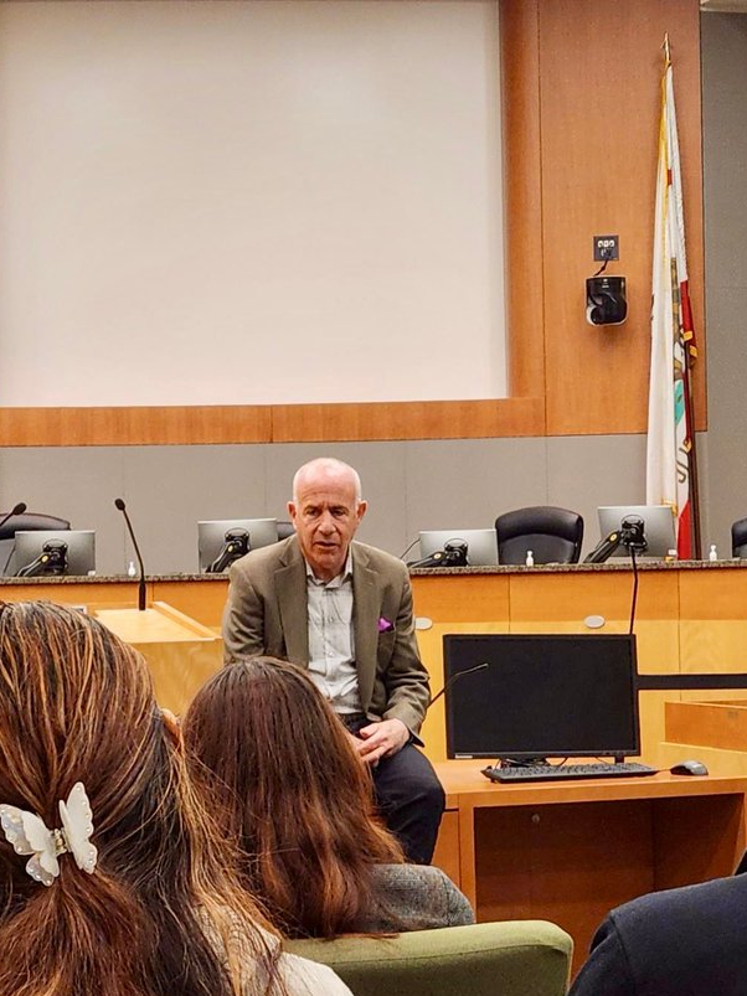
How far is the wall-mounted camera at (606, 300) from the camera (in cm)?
928.1
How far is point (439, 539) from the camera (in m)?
6.898
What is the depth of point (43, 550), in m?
6.578
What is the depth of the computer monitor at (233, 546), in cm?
686.7
